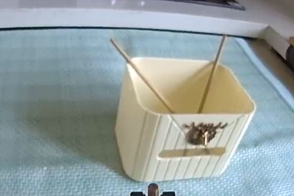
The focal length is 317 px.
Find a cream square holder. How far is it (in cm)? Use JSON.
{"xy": [184, 120], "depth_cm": 36.8}
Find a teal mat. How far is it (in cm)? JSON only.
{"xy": [9, 171], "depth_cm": 39.8}
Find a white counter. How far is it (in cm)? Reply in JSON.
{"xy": [71, 8], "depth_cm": 69.6}
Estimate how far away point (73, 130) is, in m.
0.487
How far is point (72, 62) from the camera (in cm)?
62.8
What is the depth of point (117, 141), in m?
0.475
